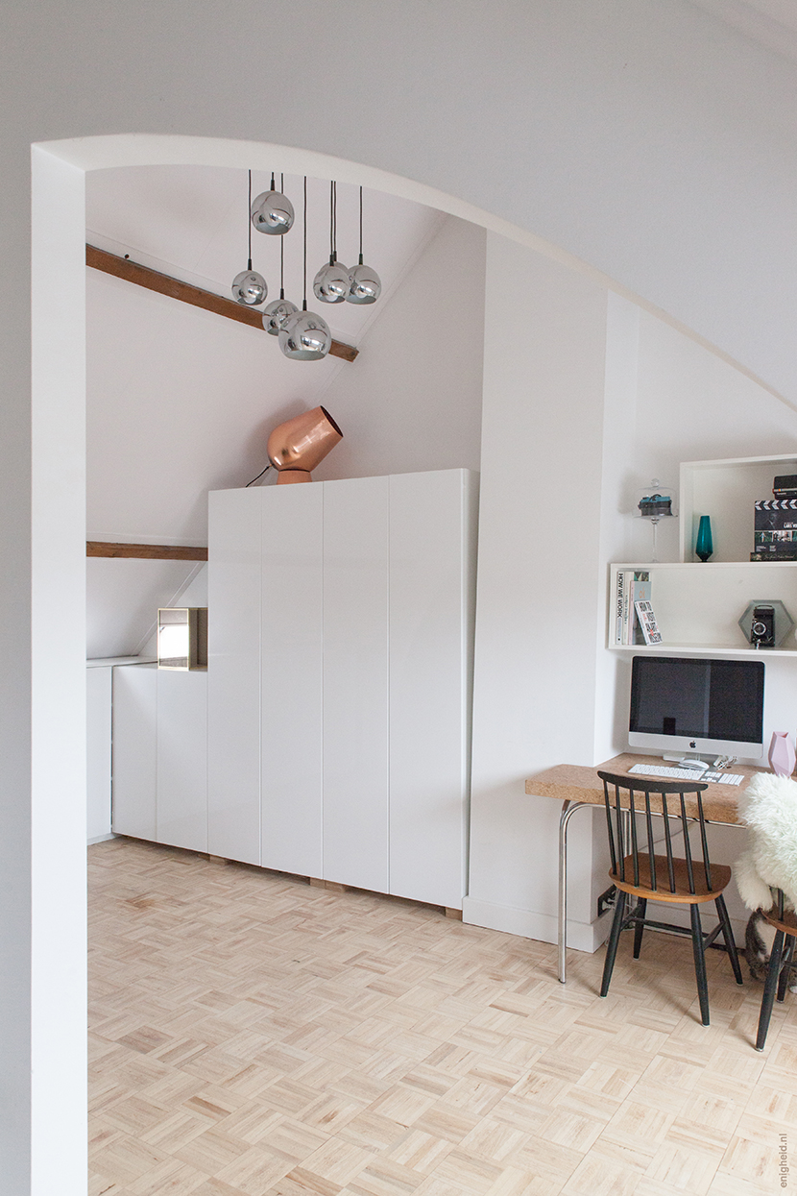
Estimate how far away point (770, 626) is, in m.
3.449
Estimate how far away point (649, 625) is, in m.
3.633
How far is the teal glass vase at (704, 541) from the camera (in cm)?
351.2
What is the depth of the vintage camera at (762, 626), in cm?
343.6
